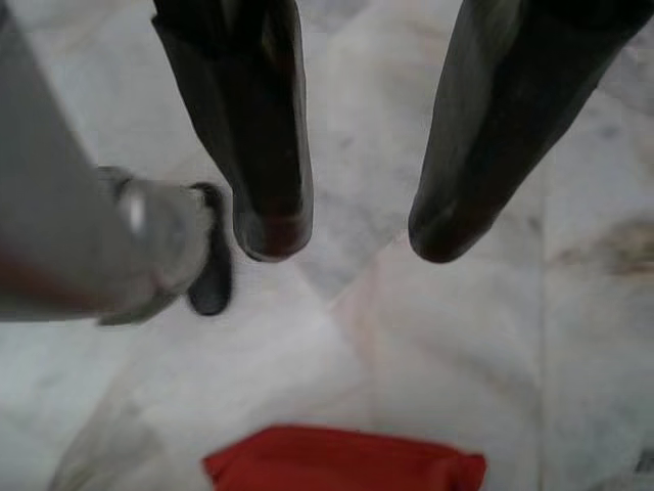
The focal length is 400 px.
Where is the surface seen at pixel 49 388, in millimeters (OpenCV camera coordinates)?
(-394, 194, 562)

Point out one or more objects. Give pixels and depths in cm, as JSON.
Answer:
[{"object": "floor", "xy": [429, 339], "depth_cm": 61.7}]

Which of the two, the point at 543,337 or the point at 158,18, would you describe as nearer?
the point at 158,18

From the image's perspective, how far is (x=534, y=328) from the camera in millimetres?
633

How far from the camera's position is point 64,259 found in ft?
0.611

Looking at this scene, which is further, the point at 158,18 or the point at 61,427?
the point at 61,427

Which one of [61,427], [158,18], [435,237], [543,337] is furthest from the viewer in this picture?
[543,337]

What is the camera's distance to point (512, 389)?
619 millimetres

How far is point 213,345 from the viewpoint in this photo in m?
0.589

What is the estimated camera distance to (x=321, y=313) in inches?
23.93

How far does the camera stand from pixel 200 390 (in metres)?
0.581

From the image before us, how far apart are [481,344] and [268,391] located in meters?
0.331

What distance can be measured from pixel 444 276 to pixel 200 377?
1.295 feet

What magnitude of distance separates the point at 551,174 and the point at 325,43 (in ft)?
1.419

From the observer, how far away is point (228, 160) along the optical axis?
0.209 feet

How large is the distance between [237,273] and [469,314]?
0.361 m

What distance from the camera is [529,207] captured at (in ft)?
2.155

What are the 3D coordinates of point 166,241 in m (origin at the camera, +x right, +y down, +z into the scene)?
(-0.110, -0.005, 0.271)
